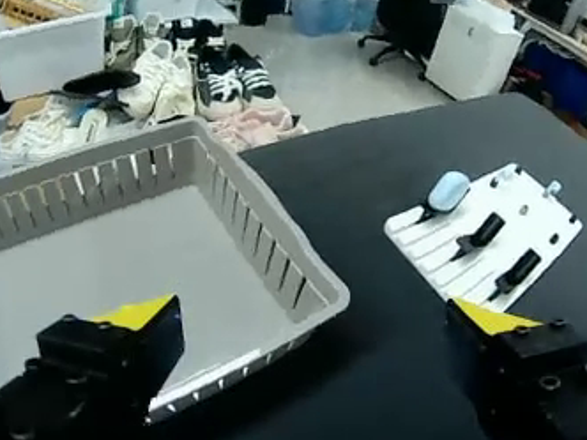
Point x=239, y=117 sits 801 mm from the camera.
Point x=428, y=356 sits 303 mm from the camera.
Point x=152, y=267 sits 330 mm from the camera.
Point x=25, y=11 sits 770 mm from the camera.
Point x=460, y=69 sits 2204 mm from the camera.
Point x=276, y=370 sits 283 mm from the camera.
